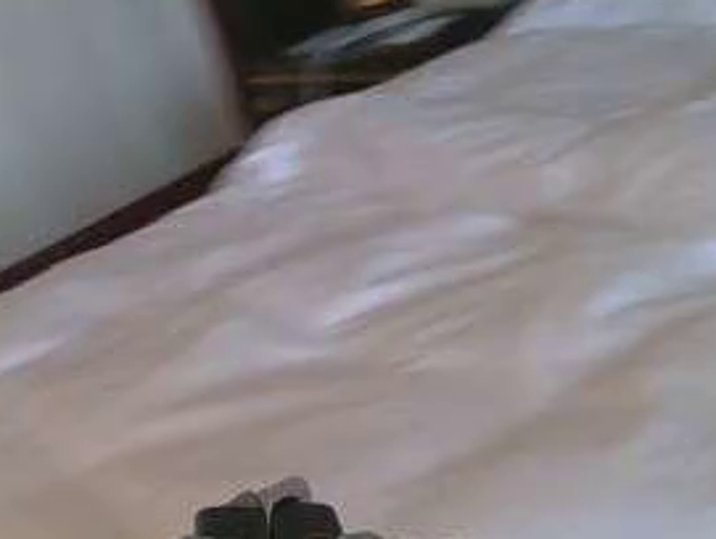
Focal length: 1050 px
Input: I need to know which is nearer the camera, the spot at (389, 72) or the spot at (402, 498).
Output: The spot at (402, 498).
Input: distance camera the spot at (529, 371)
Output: 0.86 meters.
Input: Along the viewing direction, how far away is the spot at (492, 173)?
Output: 1.23 meters.
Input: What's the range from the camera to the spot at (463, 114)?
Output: 1.37 meters.
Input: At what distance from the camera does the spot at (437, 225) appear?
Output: 1.21 meters.
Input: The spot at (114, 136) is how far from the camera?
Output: 3.60 meters.
